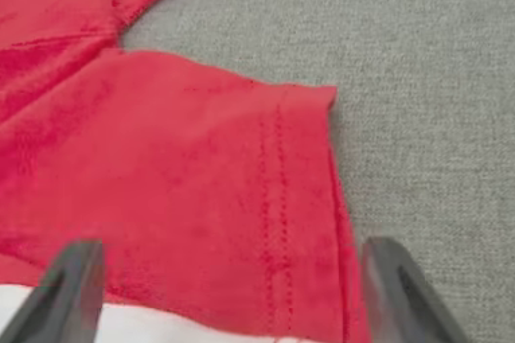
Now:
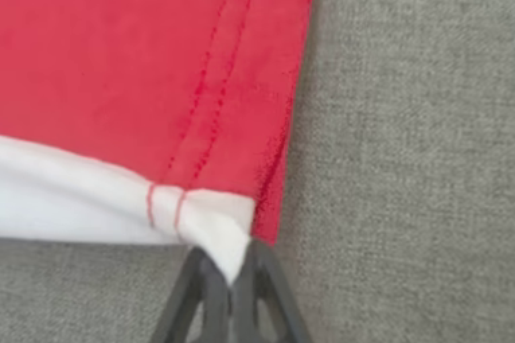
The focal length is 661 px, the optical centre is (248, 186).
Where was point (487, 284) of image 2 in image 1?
out of view
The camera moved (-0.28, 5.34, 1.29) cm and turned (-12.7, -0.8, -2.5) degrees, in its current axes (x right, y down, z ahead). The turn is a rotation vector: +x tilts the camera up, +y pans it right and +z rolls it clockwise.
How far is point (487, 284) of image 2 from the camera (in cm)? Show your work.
In image 1: out of view, so can't triangulate
Depth by eye: about 11.3 cm
